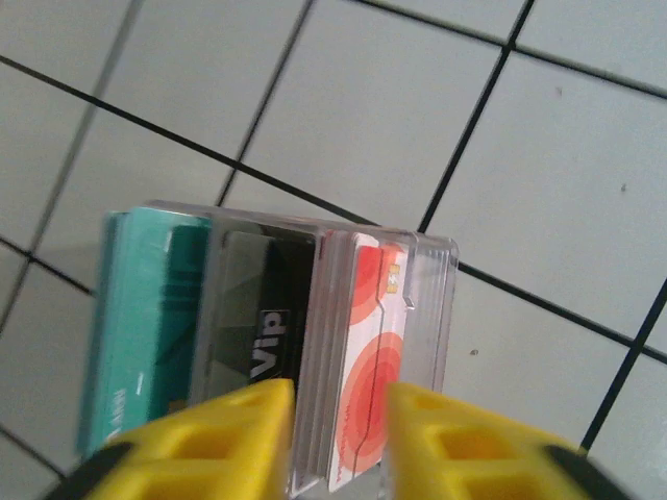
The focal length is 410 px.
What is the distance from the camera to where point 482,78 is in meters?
0.19

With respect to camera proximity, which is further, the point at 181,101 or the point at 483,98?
the point at 181,101

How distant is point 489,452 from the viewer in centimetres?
7.0

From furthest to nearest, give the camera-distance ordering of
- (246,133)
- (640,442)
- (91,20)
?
(91,20) → (246,133) → (640,442)

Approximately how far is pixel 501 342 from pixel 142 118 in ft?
0.72

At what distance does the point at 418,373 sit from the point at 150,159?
0.585 ft

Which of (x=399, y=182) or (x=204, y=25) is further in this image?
(x=204, y=25)

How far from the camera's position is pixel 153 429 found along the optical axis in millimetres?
70

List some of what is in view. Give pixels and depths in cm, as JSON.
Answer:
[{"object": "black card", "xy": [255, 323], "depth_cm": 15.1}]

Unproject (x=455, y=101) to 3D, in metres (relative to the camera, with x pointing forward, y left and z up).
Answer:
(0.190, -0.058, 0.070)

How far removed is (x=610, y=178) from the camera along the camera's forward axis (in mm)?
174

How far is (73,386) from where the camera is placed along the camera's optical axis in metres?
0.23

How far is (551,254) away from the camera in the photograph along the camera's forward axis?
0.583ft

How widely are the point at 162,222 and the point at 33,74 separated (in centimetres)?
18.6

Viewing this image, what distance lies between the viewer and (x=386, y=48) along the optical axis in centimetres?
19.9

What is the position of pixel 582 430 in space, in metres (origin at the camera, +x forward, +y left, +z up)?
(0.172, -0.106, -0.075)

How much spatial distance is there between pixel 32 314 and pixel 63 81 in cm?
13.9

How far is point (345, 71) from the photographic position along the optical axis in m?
0.20
